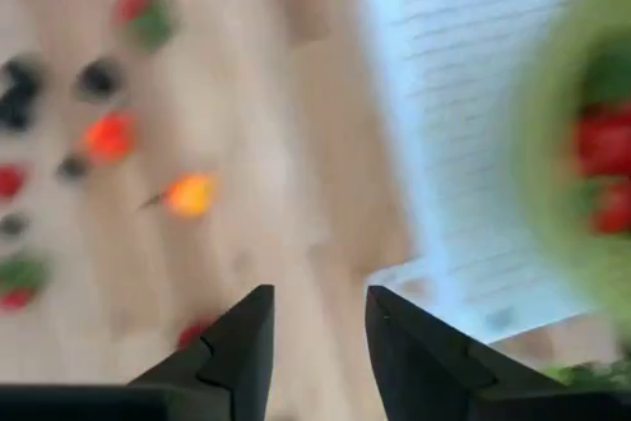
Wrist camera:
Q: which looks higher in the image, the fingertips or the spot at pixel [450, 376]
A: the fingertips
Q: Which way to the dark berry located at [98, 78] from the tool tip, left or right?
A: left
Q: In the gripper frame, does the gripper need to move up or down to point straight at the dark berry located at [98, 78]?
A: up
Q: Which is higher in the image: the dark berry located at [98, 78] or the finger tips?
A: the dark berry located at [98, 78]
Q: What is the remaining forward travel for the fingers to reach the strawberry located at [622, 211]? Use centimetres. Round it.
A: approximately 7 cm
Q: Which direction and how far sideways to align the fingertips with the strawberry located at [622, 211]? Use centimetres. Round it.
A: 13 cm to the right
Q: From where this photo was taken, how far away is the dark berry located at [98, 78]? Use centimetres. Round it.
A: approximately 29 cm
